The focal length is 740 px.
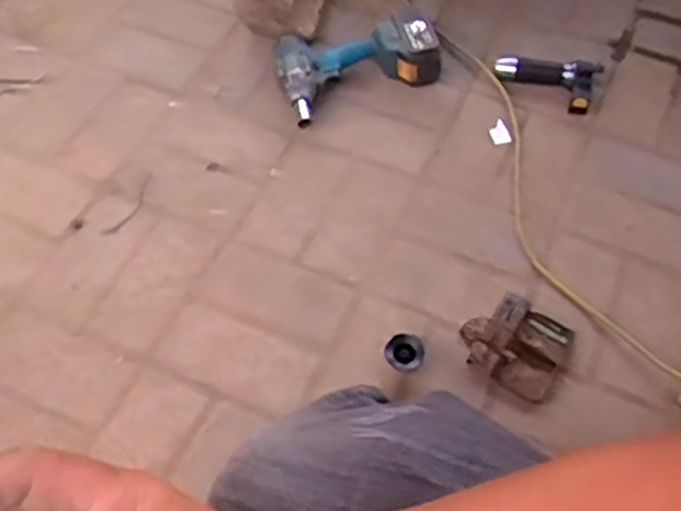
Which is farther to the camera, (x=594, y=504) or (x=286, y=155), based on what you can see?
(x=286, y=155)

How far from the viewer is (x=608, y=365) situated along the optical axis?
87.7 centimetres

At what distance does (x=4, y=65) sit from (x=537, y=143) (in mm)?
804

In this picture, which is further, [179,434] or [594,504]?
[179,434]

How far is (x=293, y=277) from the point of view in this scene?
96.0cm

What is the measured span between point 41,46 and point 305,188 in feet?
1.596

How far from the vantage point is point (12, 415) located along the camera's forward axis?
0.898 meters

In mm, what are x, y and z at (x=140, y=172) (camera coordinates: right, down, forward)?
(-276, -115, 1044)

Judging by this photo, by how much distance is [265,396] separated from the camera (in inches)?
34.25

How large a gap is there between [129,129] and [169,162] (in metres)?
0.082

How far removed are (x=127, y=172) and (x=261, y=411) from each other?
40.1 cm

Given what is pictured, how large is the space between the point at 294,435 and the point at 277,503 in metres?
0.048

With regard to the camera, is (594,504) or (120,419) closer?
(594,504)

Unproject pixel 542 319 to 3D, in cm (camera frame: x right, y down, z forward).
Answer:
(24.8, 7.9, 90.5)

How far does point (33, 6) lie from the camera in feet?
3.922

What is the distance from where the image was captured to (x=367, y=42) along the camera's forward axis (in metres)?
1.086

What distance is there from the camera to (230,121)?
1.088 meters

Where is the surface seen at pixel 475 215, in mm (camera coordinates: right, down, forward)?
(182, -54, 999)

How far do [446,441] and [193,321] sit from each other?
49.2 centimetres

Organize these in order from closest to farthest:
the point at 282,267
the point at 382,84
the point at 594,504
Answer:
the point at 594,504 < the point at 282,267 < the point at 382,84

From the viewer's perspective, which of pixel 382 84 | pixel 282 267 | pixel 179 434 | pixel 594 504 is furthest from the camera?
pixel 382 84

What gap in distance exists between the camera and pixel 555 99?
106.1 cm

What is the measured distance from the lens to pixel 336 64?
42.66 inches
